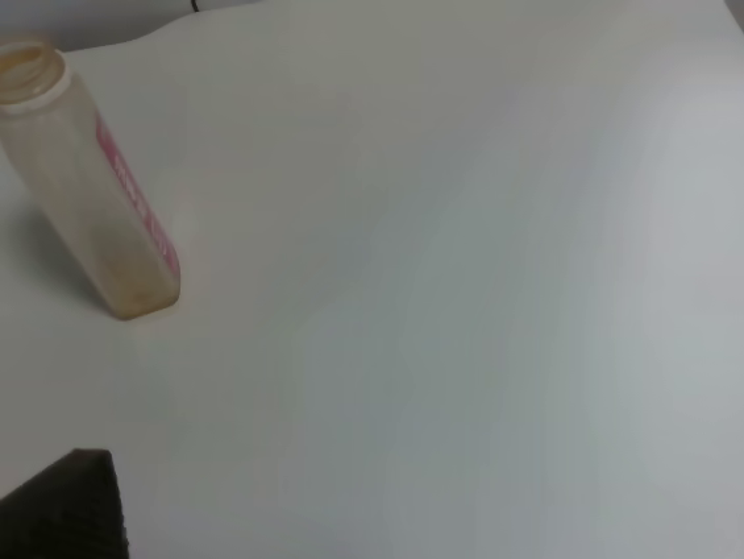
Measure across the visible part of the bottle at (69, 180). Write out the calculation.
Physical size ≈ 4.3 cm
Edges: (35, 199), (120, 153)
Size in the image = √((120 − 35)² + (199 − 153)²) = 97 px
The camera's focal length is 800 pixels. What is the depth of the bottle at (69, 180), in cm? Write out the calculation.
Distance = focal length × physical size / size in the image = 800 × 4.3 / 97 = 35.5 cm
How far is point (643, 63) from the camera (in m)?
0.546
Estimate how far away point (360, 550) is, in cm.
34.9
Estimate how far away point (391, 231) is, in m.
0.465
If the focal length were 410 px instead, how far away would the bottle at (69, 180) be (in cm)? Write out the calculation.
Distance = focal length × physical size / size in the image = 410 × 4.3 / 97 = 18.2 cm
